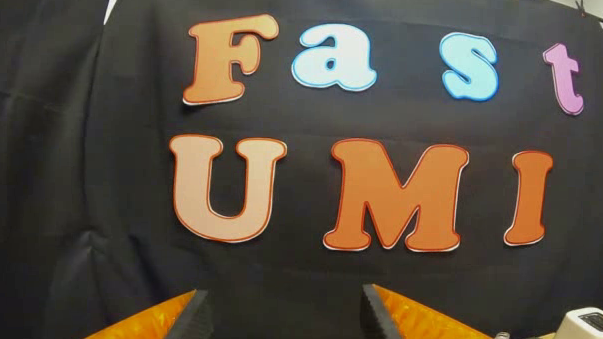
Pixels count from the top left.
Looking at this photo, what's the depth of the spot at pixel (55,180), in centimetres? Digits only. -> 61.6
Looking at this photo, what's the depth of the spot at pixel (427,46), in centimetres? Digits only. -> 74.2
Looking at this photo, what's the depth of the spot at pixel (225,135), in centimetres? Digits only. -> 77.1
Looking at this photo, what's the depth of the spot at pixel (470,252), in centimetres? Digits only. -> 70.4
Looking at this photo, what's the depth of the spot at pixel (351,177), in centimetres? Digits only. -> 72.5
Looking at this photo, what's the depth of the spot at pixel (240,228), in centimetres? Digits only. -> 75.4
